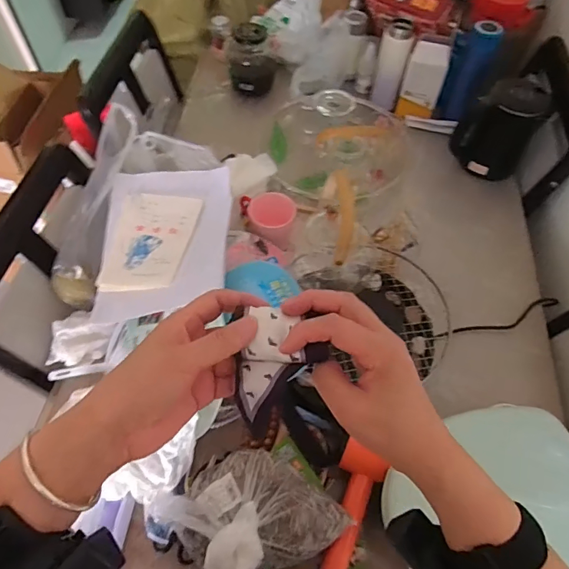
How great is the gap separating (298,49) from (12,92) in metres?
0.80

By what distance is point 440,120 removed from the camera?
3.608 feet

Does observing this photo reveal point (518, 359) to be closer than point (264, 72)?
Yes

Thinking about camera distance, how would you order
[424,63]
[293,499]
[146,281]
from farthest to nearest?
1. [424,63]
2. [146,281]
3. [293,499]

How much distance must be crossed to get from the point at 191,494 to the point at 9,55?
256.2 centimetres

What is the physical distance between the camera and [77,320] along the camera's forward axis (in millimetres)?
699

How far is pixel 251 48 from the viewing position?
106.4 cm

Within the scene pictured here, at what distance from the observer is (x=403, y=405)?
0.28 m

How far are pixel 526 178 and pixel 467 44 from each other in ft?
1.09

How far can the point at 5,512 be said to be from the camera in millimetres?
250

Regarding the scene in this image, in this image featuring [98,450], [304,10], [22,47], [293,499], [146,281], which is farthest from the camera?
[22,47]

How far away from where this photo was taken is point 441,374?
73.5 cm

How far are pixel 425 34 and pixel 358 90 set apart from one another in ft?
0.71

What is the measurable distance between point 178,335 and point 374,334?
0.450ft

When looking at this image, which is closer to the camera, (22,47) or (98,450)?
(98,450)

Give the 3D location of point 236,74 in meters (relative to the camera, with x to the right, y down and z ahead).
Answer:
(-0.121, -0.527, 1.088)

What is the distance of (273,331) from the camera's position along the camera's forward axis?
12.09 inches

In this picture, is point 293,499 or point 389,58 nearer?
point 293,499

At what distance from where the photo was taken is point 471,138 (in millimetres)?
925

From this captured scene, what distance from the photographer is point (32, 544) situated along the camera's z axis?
25.9cm

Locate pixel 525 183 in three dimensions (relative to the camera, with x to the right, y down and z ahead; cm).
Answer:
(53.5, -22.5, 96.4)

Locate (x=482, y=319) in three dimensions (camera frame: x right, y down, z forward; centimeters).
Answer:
(35.0, 6.2, 76.7)

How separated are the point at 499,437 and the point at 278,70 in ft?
3.23
